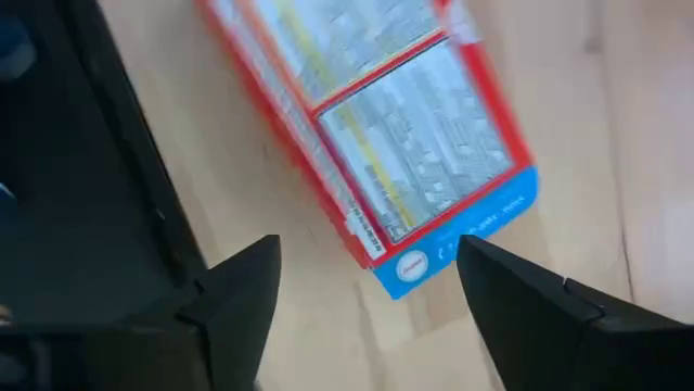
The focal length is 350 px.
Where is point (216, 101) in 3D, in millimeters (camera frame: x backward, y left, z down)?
(-125, 46, -34)

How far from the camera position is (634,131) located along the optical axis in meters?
0.159

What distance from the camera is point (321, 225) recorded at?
5.47 inches

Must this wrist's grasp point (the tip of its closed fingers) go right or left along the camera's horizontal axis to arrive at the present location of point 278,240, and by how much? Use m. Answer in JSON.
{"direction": "left", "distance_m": 0.030}

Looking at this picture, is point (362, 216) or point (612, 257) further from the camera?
point (612, 257)

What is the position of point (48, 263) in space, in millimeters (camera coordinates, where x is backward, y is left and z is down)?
(-123, 105, 24)

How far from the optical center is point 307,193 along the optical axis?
0.447 feet

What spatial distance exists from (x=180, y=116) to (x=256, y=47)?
3.9 cm

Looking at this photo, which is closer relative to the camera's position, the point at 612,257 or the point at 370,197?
the point at 370,197

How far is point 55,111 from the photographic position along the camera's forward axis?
116mm

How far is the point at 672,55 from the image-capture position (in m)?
0.156

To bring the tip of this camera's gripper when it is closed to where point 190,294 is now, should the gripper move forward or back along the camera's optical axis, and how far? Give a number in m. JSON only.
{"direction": "back", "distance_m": 0.042}

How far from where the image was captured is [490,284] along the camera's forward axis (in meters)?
0.089

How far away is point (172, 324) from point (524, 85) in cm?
15.1

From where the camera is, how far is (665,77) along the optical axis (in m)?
0.157

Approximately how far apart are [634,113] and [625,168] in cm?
2.5

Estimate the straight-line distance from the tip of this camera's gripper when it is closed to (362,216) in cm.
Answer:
1.7

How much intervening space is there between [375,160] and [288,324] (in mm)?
76

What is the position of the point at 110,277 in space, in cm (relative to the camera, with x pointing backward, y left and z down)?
(-12.7, 8.6, 2.9)

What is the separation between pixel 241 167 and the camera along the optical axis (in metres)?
0.130

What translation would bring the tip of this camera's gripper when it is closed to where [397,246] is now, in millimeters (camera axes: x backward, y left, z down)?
(-15, -7, -1)

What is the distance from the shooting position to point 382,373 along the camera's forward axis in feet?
0.505

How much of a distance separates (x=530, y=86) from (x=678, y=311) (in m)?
0.144

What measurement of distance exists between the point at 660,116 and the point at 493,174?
0.333 ft

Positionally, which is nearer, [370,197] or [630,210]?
[370,197]
